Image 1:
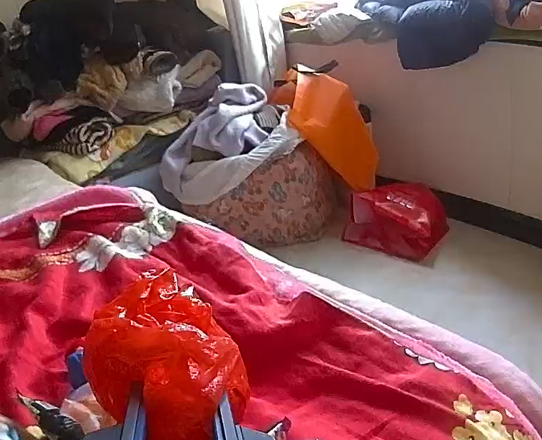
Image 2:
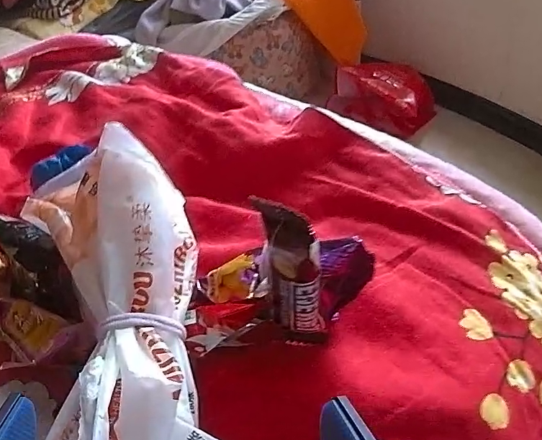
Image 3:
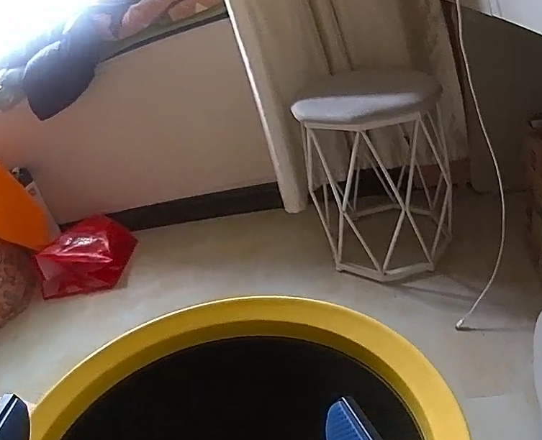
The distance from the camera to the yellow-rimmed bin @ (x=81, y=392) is twenty-six centimetres.
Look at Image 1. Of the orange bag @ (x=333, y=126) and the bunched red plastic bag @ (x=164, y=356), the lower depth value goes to the bunched red plastic bag.
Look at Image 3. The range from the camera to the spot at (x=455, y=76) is one hundred nine centimetres.
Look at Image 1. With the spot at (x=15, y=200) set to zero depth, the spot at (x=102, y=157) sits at sixty-three centimetres.
